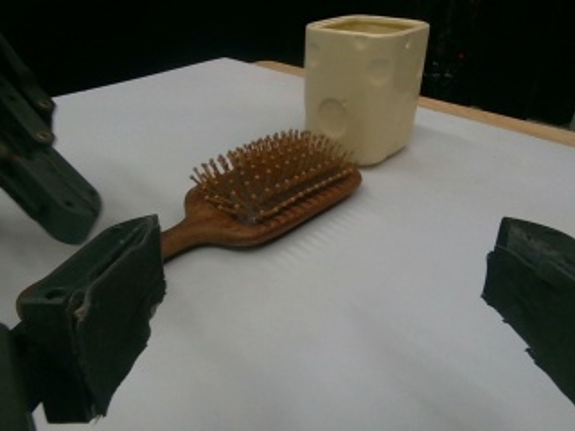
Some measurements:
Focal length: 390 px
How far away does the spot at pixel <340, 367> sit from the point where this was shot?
183 millimetres
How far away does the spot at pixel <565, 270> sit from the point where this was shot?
71 millimetres
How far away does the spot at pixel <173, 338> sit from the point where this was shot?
197 millimetres
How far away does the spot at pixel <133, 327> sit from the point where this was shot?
78 millimetres
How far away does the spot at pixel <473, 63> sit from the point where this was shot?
1855 millimetres
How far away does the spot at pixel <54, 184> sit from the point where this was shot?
164 millimetres
